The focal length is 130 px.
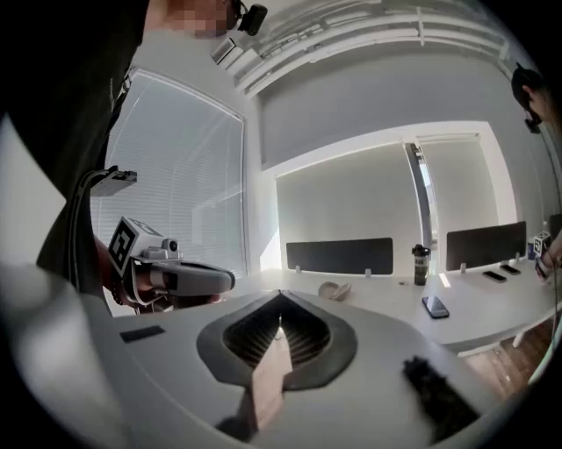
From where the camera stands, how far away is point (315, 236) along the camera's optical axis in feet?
3.862

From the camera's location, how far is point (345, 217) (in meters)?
1.038

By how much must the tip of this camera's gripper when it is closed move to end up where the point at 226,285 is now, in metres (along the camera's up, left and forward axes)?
(-0.025, 0.061, 0.043)

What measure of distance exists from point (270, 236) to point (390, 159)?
1316mm

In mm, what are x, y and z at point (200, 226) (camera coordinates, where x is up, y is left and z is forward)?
(-26, 574, 850)

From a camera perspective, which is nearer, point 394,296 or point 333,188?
point 394,296

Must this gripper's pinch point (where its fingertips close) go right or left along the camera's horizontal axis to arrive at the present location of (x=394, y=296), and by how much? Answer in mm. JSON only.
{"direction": "right", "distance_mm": 533}

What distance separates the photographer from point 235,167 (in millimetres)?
1148

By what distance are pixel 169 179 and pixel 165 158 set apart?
16.2 cm

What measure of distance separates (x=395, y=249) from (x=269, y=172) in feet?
4.564

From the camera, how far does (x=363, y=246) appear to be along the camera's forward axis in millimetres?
782

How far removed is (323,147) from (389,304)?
116.7cm

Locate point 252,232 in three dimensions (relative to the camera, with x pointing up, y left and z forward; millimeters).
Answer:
(-91, 268, 1191)

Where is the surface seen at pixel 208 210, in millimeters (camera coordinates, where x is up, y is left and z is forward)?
(97, 548, 913)

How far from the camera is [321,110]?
1.051m

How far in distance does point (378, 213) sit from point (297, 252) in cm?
71.8

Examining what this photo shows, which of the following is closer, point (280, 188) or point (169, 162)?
point (169, 162)

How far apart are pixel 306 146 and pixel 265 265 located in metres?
1.190

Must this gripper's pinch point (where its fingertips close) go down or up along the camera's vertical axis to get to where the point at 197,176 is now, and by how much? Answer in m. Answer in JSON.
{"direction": "up", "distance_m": 0.400}

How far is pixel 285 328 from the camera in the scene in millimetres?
96

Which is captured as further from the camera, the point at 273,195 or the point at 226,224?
the point at 273,195

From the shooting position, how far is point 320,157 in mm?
1137

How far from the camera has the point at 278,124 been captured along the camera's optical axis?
4.422 ft

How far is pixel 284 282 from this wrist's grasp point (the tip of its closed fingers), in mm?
838

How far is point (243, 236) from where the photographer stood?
1.122 metres

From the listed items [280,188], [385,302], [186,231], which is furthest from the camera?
[280,188]

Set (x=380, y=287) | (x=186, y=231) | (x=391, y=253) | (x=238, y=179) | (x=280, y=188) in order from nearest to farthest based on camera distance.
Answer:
(x=380, y=287) < (x=391, y=253) < (x=186, y=231) < (x=238, y=179) < (x=280, y=188)
